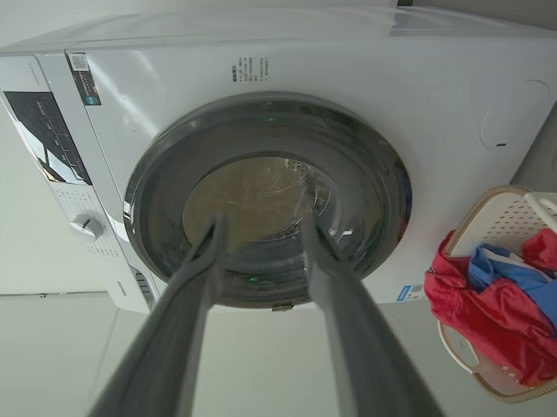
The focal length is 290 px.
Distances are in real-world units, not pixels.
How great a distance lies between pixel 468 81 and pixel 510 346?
0.41 metres

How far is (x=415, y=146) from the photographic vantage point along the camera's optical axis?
0.46 meters

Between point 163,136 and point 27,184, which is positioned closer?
point 163,136

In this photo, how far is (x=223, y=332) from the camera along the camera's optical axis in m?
1.40

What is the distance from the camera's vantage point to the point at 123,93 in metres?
0.36

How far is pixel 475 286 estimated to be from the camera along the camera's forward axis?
530 mm

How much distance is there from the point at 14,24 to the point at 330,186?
1.00 meters

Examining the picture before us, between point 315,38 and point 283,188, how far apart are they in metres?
0.26

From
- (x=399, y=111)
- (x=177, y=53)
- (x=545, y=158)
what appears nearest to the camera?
(x=177, y=53)

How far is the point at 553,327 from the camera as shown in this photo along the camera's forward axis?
439 millimetres

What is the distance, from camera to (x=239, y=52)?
1.138 feet

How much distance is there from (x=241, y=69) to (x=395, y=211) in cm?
32.7

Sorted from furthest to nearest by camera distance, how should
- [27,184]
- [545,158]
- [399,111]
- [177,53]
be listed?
[27,184] → [545,158] → [399,111] → [177,53]

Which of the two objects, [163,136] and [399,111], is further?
[399,111]

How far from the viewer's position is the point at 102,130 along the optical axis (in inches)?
15.36

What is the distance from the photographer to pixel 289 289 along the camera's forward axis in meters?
0.64

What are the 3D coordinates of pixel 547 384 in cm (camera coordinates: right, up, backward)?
(34.4, -22.5, -37.0)

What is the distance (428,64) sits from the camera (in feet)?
1.26

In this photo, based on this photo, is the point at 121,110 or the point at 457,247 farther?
the point at 457,247

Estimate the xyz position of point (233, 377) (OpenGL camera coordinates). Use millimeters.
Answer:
(-194, -726, -1225)

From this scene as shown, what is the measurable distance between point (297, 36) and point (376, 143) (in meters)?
0.17

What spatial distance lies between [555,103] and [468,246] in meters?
0.26

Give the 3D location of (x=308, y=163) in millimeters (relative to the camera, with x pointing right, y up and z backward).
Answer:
(46, 70, -452)
